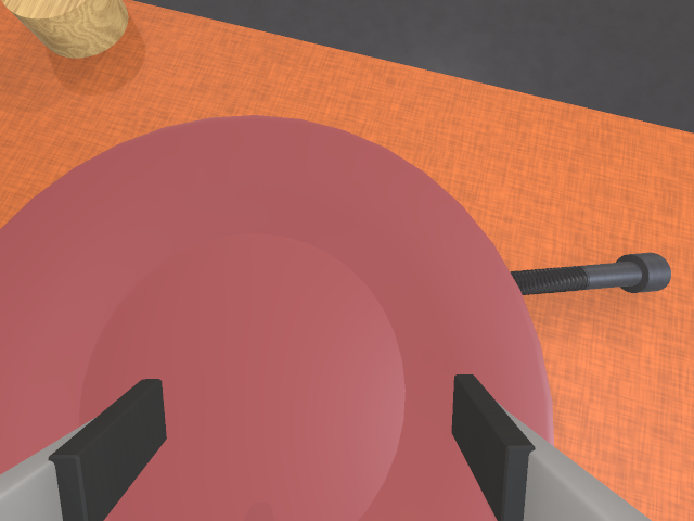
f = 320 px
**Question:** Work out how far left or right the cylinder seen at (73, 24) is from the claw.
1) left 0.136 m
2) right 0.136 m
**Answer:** 1) left 0.136 m

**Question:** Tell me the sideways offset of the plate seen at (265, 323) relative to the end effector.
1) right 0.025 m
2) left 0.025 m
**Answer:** 2) left 0.025 m

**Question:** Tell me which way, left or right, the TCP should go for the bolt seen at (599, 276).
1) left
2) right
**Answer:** 2) right

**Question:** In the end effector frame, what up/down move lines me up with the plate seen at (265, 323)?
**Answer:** Up 0.013 m

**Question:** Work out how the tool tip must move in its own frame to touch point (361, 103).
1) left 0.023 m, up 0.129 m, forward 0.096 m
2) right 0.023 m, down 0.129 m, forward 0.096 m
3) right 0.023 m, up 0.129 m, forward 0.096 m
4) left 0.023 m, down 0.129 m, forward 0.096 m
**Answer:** 3) right 0.023 m, up 0.129 m, forward 0.096 m

